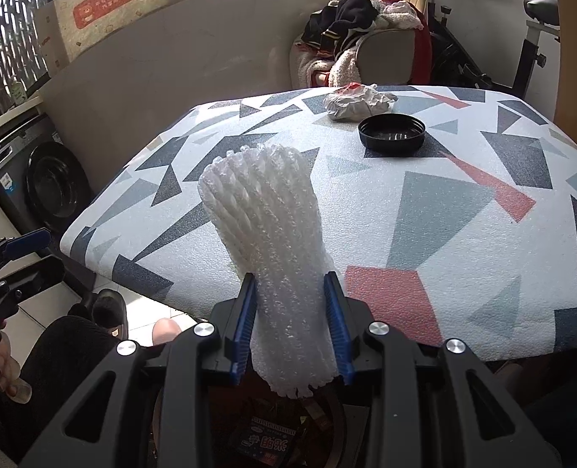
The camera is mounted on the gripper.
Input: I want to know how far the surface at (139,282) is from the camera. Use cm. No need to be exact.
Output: 25 cm
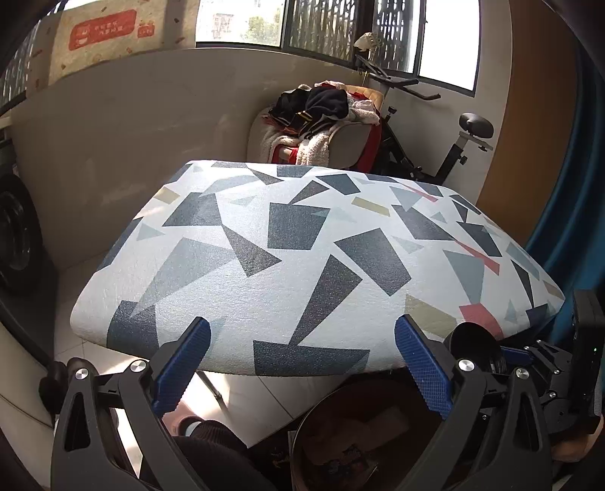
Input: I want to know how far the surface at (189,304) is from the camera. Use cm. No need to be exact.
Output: 24 cm
